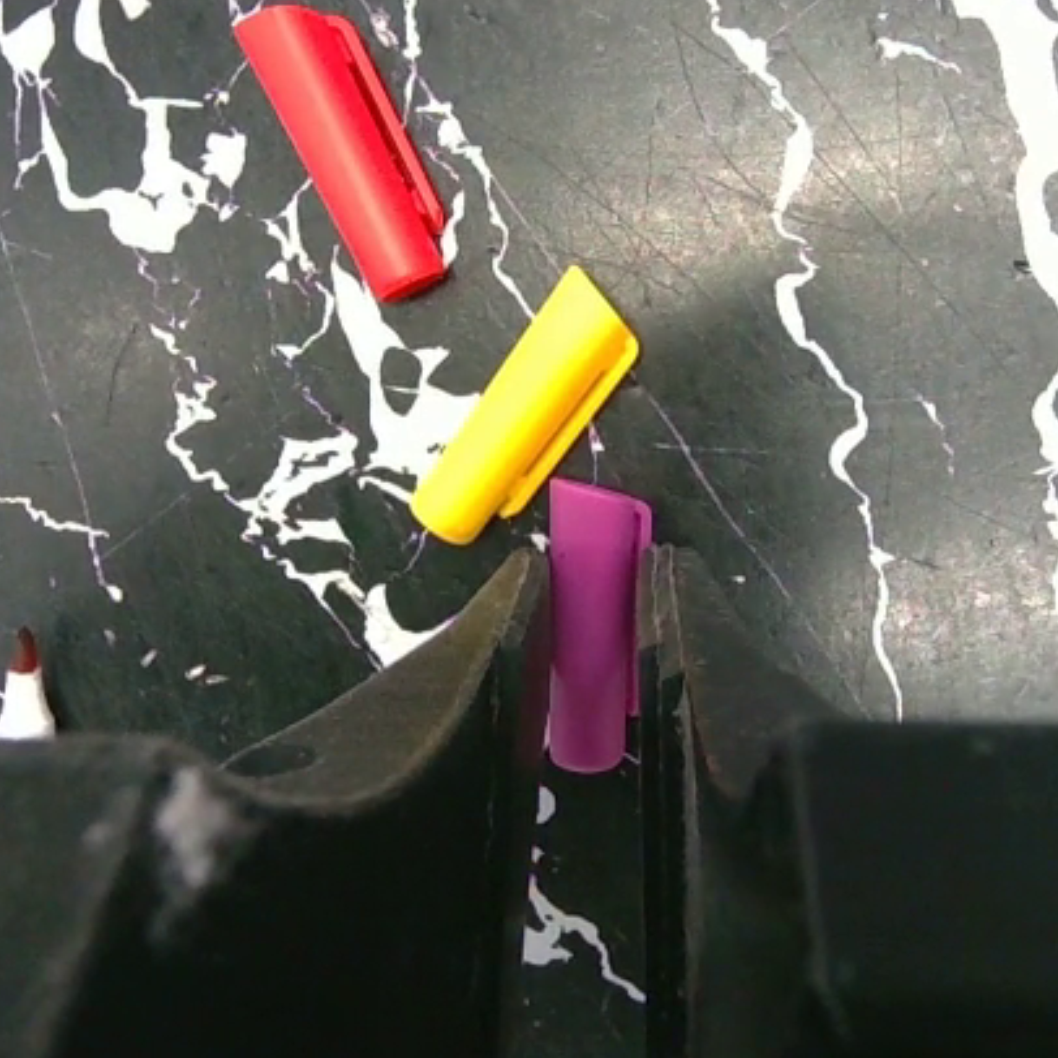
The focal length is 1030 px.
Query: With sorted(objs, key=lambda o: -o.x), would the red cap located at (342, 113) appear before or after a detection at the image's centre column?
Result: after
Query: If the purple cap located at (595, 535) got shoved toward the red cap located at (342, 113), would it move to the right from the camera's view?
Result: no
